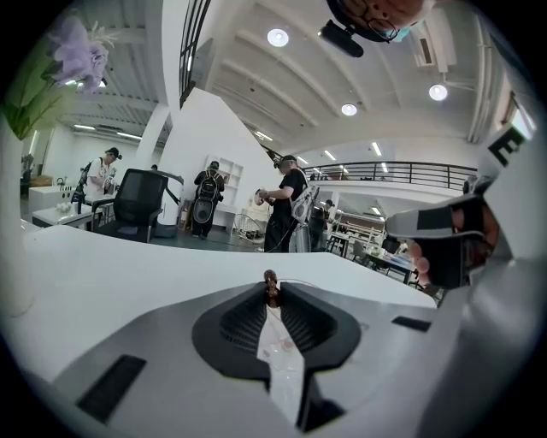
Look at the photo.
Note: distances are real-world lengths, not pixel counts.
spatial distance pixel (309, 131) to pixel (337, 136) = 2.02 meters
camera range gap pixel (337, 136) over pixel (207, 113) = 3.04 meters
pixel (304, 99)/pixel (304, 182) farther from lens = pixel (304, 99)
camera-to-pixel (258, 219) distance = 4.27 meters
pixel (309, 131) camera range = 7.15 meters
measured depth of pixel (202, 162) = 3.14 meters
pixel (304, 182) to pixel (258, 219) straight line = 3.01 meters
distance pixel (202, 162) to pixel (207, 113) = 1.52 meters
